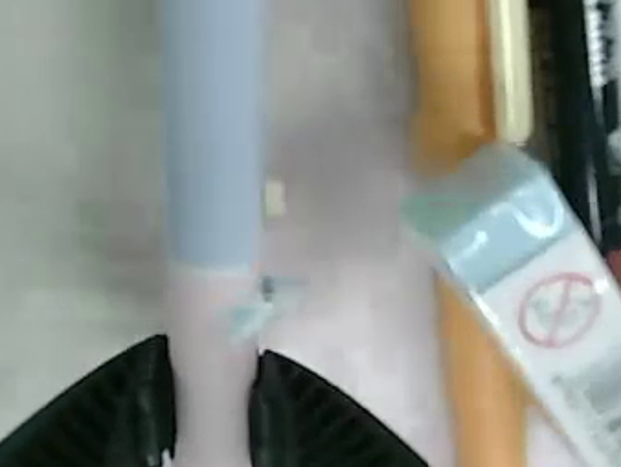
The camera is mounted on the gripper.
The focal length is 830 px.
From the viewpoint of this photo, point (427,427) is 0.14 m away.
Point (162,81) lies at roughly 0.11 m from the camera.
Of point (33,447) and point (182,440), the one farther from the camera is point (182,440).
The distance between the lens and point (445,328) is 0.13 m.
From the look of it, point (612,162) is 0.12 m from the camera.
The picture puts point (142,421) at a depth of 0.11 m.
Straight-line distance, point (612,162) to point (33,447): 0.09 m.
